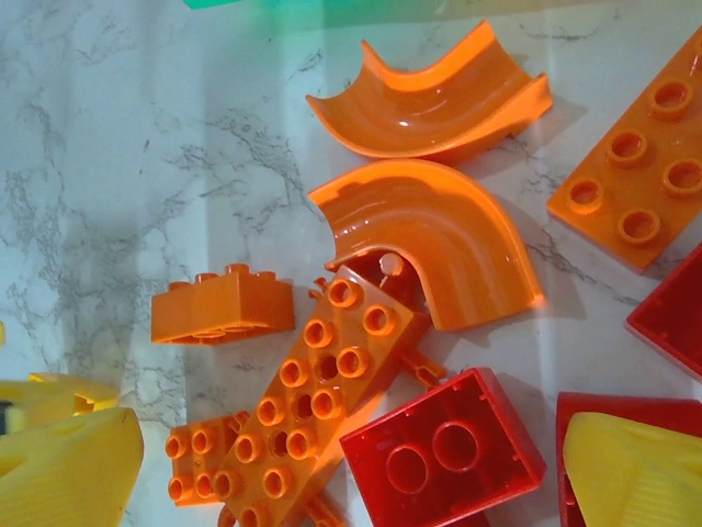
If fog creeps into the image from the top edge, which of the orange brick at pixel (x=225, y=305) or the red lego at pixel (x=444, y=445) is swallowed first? the orange brick
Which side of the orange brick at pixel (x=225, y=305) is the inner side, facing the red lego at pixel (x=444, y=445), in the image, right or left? right
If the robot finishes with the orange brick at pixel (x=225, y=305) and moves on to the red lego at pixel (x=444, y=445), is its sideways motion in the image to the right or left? right
